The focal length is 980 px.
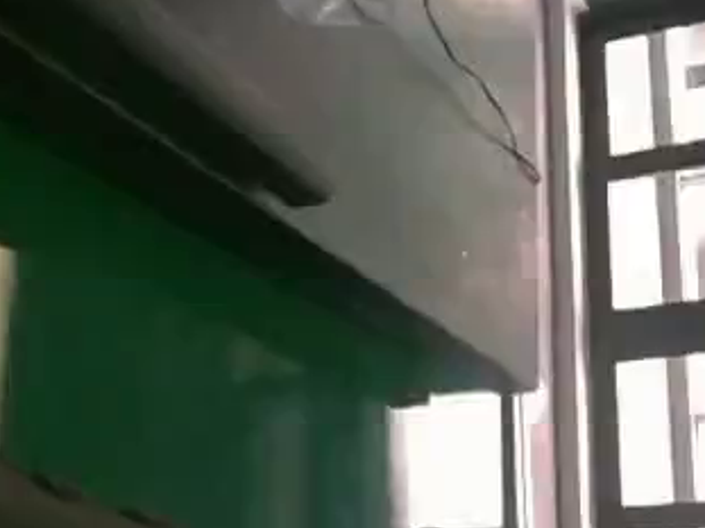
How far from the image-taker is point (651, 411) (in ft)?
9.855

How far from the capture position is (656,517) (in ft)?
9.464

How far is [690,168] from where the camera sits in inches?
125.26

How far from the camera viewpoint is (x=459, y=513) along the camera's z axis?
29.77 inches

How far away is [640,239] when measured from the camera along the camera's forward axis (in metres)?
3.212

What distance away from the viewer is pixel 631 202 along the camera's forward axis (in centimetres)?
325.7

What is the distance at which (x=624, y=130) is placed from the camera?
3376mm
